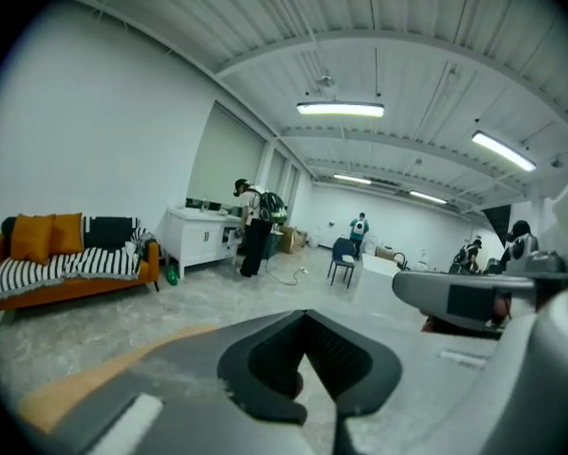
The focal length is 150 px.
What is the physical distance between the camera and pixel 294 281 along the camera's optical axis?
2211 millimetres

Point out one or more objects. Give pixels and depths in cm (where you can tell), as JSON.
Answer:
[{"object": "table", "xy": [95, 374]}, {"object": "white cabinet", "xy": [201, 236], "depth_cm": 173.4}]

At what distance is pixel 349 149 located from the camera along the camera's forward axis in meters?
2.999

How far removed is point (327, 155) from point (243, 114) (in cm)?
230.0

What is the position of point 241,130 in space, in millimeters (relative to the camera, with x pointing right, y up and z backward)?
(-797, 1776, -2500)

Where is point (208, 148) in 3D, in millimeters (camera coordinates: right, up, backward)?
(-1159, 1198, -2073)

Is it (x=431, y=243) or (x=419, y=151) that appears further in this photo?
(x=431, y=243)

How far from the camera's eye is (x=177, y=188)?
172.8cm

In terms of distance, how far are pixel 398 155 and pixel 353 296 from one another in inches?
113.47

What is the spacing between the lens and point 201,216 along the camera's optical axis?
165.8 centimetres

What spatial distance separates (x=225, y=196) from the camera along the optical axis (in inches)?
104.04

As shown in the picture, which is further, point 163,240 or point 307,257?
point 307,257

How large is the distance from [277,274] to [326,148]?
2995 mm

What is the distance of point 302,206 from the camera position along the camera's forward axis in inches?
194.24

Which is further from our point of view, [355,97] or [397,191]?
[397,191]

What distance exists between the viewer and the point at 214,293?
1483 mm

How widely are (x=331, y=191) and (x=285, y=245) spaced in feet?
8.331

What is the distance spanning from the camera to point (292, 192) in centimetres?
451.0
